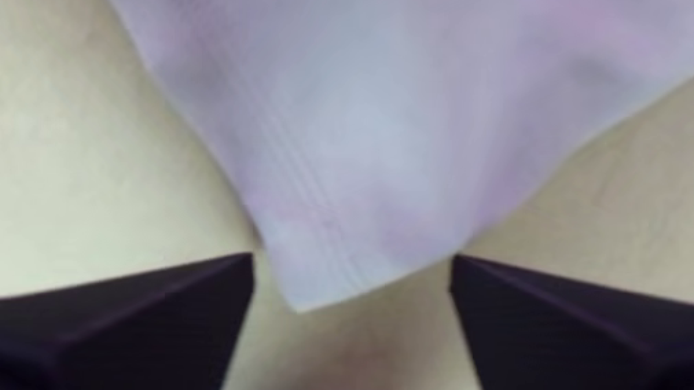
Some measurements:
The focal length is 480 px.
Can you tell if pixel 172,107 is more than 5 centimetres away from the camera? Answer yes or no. Yes
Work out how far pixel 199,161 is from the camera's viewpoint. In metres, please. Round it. Depth: 0.11 metres.
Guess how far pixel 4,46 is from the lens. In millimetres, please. 83 millimetres, roughly.
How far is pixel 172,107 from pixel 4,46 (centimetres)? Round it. It's about 4 centimetres.
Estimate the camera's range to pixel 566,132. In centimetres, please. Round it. Estimated at 12 centimetres.
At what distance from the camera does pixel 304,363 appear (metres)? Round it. It's 0.16 metres away.
